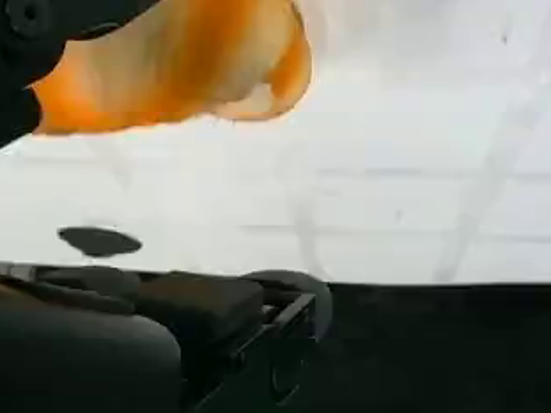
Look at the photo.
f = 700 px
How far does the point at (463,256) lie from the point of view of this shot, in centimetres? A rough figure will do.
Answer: 43 cm.
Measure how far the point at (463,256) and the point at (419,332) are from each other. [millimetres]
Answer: 359 mm.
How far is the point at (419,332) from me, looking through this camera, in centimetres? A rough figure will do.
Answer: 77 cm.
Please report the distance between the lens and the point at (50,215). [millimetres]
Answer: 429 mm.
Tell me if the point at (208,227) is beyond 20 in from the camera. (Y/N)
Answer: N.
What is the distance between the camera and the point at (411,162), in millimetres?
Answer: 308 mm.
